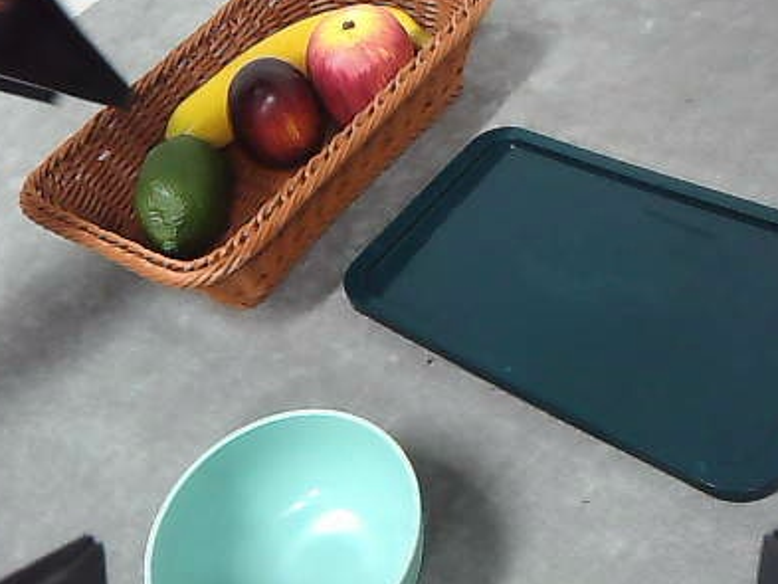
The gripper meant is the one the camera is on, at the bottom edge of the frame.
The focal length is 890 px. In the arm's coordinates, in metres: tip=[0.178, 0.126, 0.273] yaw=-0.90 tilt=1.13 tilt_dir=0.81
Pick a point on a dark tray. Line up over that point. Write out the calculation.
Dark tray: at (634, 299)
Going straight down, the gripper lands: below the image
Gap right in the image ≈ 0.043 m
Gap up in the image ≈ 0.271 m
Image right, in the arm's axes = (cos(yaw), sin(yaw)) = (cos(-0.90), sin(-0.90)) = (0.622, -0.783)
Image up, in the arm's axes = (-sin(yaw), cos(yaw)) = (0.783, 0.622)
Move = gap right × image right + gap up × image up = 0.043 × (0.622, -0.783) + 0.271 × (0.783, 0.622) = (0.239, 0.135) m
New position = tip + move = (0.178, 0.126) + (0.239, 0.135) = (0.417, 0.261) m
Distance to move = √(0.239² + 0.135²) = 0.274 m
Lined up before the move (within 0.02 m)? 0.274 ≥ 0.02, so no
